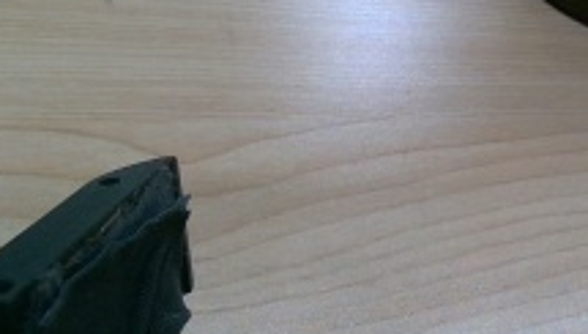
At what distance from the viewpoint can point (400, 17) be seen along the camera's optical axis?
0.677 feet

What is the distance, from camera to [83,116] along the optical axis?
16.4cm

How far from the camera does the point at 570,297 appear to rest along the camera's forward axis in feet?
0.442

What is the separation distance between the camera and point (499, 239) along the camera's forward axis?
0.145 m

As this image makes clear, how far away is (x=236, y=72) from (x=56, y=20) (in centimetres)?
5.4

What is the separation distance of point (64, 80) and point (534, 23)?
0.159 meters

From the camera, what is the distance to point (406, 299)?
133 mm

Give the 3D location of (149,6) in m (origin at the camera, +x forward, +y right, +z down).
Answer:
(0.197, -0.044, -0.050)

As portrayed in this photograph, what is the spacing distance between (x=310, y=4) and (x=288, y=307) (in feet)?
0.379

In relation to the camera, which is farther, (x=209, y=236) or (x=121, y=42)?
(x=121, y=42)

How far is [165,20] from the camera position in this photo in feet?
0.633

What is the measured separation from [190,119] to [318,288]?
0.060 m

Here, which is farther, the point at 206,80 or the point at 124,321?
the point at 206,80

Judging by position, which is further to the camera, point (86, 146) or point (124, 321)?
point (86, 146)

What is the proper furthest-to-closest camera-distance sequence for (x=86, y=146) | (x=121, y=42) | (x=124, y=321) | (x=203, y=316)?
(x=121, y=42) → (x=86, y=146) → (x=203, y=316) → (x=124, y=321)

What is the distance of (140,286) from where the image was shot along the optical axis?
0.079m

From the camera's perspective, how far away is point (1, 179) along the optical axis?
0.149 metres

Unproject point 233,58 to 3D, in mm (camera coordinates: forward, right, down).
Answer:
(183, -17, -32)

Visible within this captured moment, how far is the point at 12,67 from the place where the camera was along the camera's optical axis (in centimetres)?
17.4

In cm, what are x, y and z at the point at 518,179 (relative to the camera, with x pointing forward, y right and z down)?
(15.9, 6.3, 0.3)

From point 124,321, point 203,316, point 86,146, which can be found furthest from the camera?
point 86,146

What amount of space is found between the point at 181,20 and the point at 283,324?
107mm

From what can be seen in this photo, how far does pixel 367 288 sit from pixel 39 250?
0.081 meters
